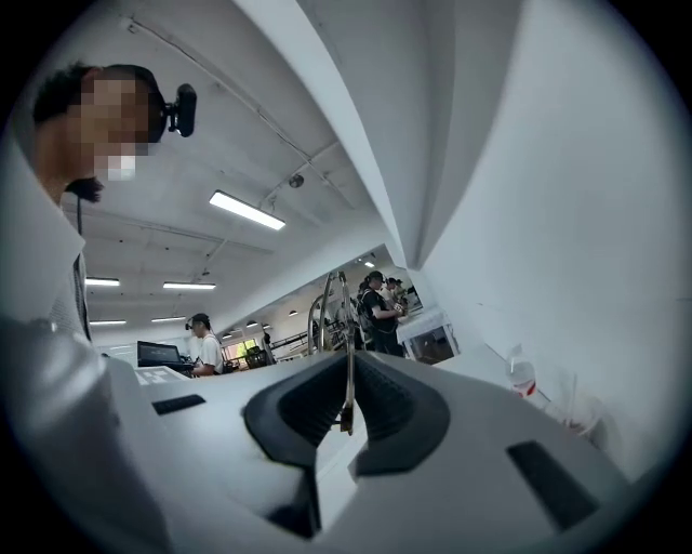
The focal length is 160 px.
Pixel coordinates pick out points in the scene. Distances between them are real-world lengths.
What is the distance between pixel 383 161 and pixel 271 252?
383.5 cm

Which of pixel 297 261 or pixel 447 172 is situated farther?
pixel 297 261

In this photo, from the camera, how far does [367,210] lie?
336.4cm

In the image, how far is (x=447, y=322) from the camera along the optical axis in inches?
71.12

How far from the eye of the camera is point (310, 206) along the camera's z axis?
9.376 ft

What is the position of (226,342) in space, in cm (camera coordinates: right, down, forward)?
(-377.1, 211.2, 387.3)

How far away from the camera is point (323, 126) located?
1443 mm

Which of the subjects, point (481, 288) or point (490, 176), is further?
point (481, 288)

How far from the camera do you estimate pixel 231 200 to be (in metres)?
1.562

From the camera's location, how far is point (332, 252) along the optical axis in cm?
336.7

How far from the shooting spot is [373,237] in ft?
10.698

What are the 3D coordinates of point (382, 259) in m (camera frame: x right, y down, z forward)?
(0.795, -0.339, 4.511)

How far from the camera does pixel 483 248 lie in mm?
387

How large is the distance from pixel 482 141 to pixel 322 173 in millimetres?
2417

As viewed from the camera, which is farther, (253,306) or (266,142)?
(253,306)

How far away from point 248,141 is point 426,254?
218.4 cm

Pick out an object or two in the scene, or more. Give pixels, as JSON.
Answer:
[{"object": "bottle", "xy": [521, 377]}, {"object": "glasses", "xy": [348, 366]}]

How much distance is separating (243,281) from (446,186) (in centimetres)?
444.5
